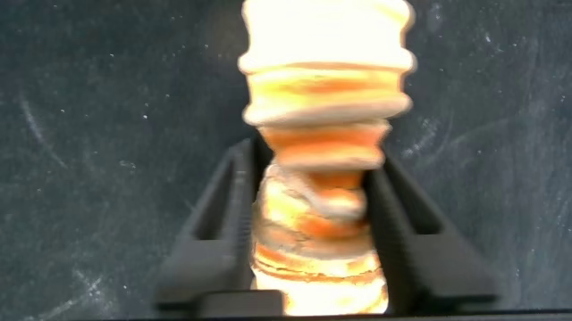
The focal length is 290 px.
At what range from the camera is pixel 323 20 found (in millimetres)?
85

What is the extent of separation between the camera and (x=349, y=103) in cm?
8.8

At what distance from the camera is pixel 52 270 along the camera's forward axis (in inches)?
4.10

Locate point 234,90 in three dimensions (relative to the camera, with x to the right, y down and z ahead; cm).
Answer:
(-1.8, -2.7, 11.4)

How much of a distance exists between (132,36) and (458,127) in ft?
0.540

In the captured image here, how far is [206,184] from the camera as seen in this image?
0.386ft

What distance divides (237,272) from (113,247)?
0.066m

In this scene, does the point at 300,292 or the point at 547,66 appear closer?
the point at 300,292

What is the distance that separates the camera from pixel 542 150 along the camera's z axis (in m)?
0.192

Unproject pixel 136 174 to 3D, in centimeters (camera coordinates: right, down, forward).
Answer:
(-5.4, 0.6, 10.8)

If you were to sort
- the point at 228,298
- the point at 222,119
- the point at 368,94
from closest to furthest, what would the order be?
1. the point at 228,298
2. the point at 368,94
3. the point at 222,119

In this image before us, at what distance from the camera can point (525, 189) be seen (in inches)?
7.64

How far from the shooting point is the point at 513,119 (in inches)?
6.91

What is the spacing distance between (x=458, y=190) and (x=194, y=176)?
15.3 centimetres

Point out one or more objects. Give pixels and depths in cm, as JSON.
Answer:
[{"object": "ridged beige-orange bread roll", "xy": [323, 133], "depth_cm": 9.2}]

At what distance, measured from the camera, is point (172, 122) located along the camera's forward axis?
0.355ft

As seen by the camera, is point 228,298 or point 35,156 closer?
point 228,298
